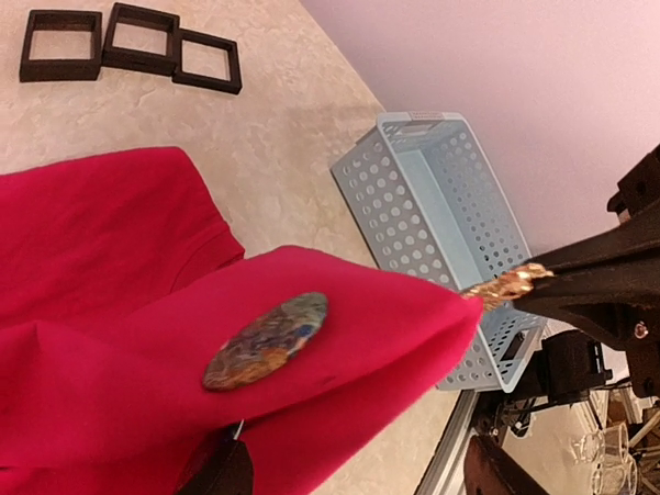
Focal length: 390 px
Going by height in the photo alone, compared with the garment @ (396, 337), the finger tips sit lower.
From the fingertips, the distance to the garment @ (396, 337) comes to 3.5 centimetres.
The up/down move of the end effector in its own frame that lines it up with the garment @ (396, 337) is 2.8 centimetres up.
